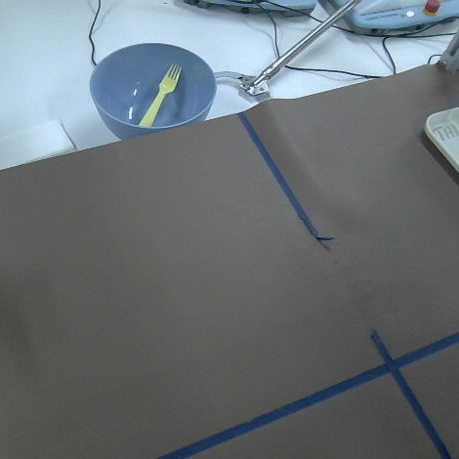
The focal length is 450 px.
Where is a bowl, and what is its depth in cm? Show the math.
Position in the image: (126, 78)
Edge pixels: (93, 100), (212, 72)
Span in pixels = sqrt((212 - 93)^2 + (100 - 72)^2) = 122 px
Actual span: about 19.4 cm
Depth = focal length * actual span / span in pixels = 450 * 19.4 / 122 = 71.6 cm
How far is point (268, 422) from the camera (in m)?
0.444
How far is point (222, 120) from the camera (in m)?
0.656
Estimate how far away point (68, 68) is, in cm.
85.2
